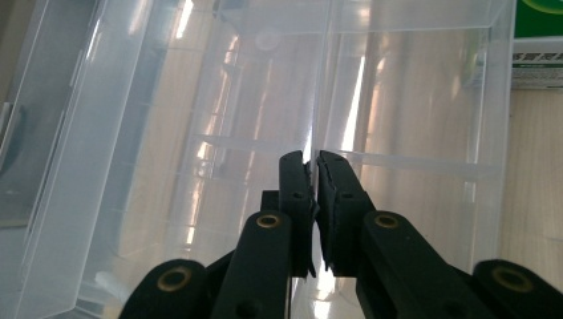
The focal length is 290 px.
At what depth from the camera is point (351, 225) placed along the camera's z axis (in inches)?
3.13

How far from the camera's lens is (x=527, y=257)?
228 millimetres

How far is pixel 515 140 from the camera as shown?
244mm

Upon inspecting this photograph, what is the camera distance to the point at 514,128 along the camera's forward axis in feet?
0.805

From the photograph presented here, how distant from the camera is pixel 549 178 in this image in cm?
23.2

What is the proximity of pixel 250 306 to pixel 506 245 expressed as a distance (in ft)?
0.874

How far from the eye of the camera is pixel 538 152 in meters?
0.237

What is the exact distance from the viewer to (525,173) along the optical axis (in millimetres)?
237

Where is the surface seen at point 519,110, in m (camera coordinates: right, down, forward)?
(0.205, -0.042, 0.246)

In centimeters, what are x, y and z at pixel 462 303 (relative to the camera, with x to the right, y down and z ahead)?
(3.1, 2.5, 4.9)

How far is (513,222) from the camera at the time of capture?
0.770 feet

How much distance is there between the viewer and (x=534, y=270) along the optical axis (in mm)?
225

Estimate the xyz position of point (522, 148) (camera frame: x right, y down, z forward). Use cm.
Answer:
(20.3, -0.9, 24.1)
